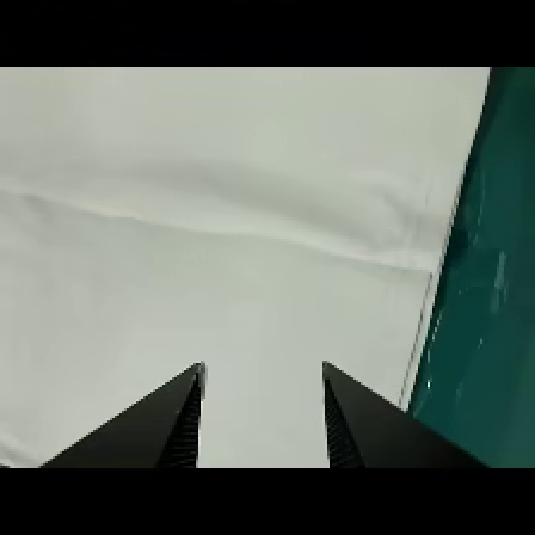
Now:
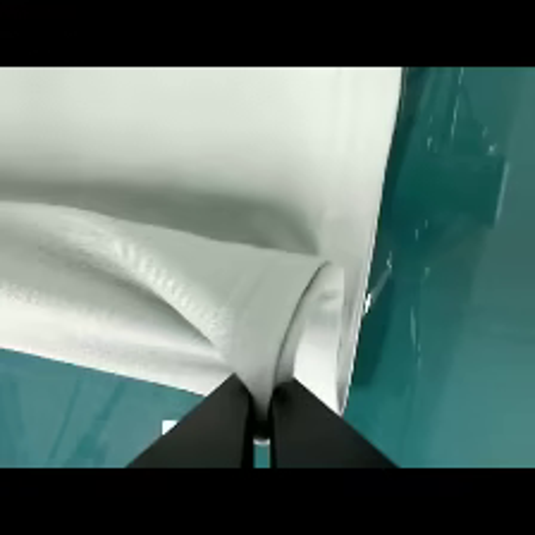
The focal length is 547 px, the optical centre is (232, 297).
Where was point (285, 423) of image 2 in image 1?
on the gripper
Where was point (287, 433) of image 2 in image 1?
on the gripper
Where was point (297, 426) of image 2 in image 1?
on the gripper
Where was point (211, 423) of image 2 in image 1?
on the gripper
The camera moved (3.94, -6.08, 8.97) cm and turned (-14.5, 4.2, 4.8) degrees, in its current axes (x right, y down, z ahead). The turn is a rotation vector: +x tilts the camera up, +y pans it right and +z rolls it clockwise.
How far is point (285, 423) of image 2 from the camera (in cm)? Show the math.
In image 1: it moves with the camera, so can't triangulate
Depth ~ 12.8 cm
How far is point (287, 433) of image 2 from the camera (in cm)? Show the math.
In image 1: it moves with the camera, so can't triangulate
Depth ~ 12.3 cm
